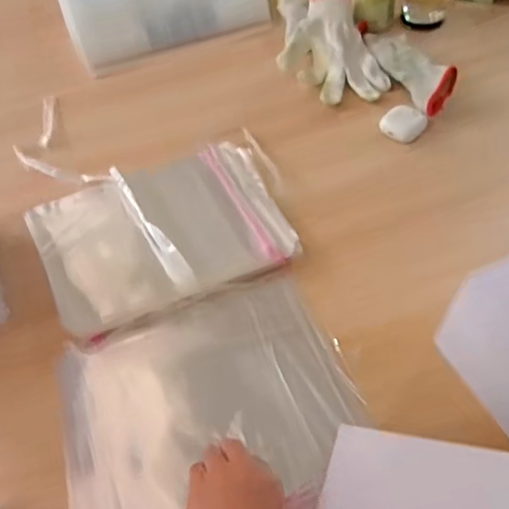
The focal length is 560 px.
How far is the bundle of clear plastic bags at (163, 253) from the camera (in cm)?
62.0
